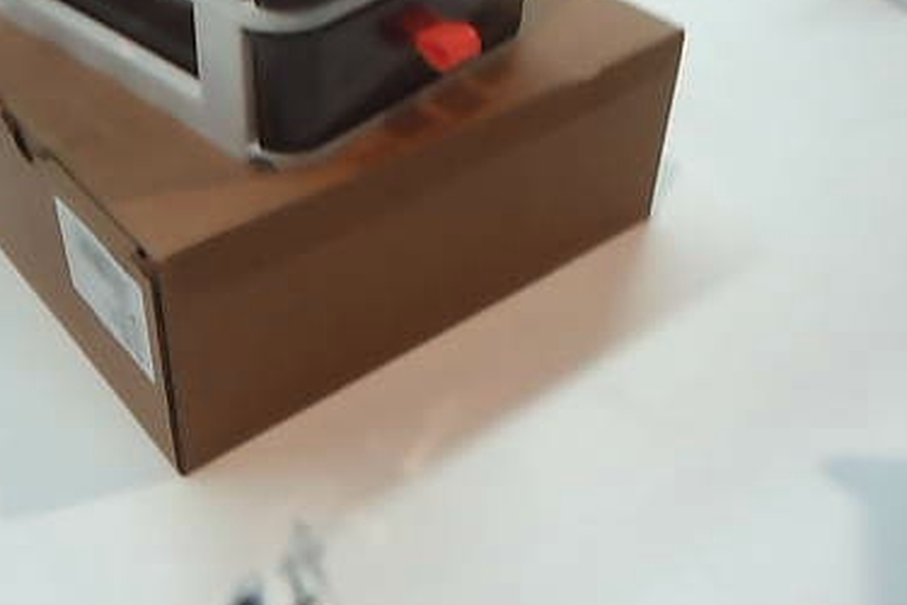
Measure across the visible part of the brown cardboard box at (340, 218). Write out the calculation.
True span ~ 26.5 cm
Edges: (7, 252), (652, 187)
Span in pixels = sqrt((652 - 7)**2 + (252 - 187)**2) = 648 px
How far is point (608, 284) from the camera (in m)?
0.44
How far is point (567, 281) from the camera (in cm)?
44.4
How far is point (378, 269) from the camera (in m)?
0.38
